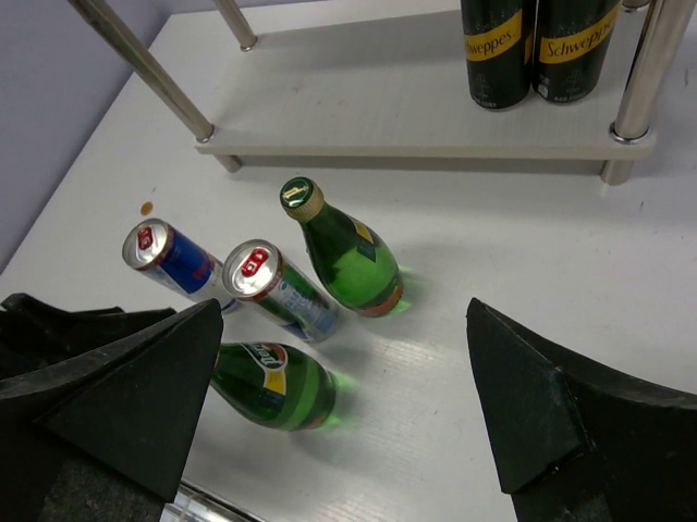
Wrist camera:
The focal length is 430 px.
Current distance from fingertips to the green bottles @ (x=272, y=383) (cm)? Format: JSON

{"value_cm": 18.2}

